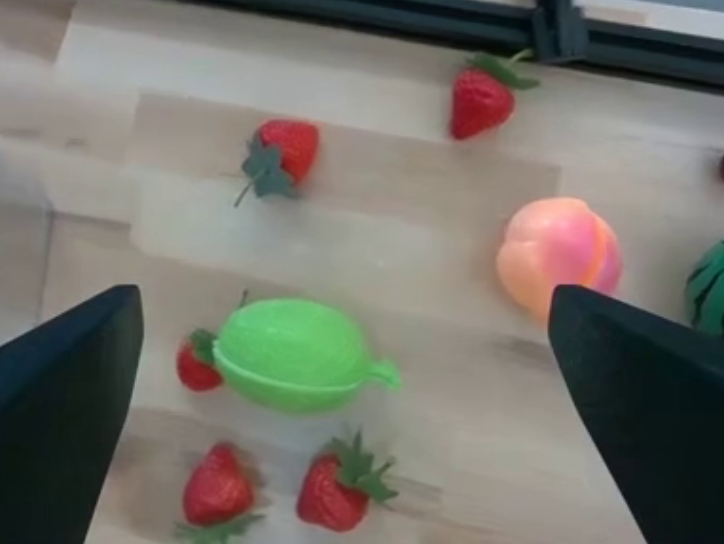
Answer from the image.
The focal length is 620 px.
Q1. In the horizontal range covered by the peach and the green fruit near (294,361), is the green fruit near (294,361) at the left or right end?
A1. Left

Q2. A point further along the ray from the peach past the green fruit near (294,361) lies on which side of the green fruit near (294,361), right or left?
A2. Left

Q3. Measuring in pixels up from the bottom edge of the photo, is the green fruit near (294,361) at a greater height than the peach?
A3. No

